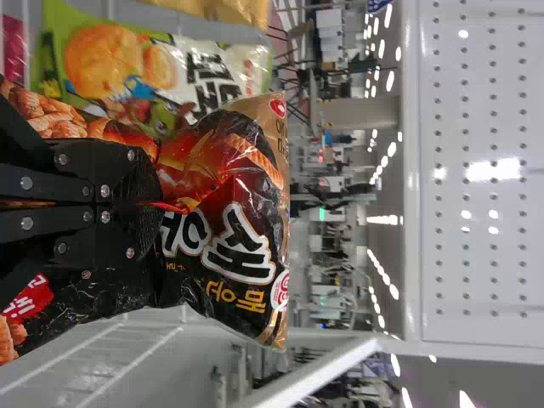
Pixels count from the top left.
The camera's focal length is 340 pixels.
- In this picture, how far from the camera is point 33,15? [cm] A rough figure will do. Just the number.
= 31
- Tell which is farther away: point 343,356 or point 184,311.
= point 184,311
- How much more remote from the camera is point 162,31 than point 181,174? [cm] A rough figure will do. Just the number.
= 14
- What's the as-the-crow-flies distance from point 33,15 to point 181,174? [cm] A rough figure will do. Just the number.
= 25
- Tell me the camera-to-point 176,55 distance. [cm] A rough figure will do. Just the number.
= 33
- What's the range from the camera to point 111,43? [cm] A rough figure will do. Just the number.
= 31
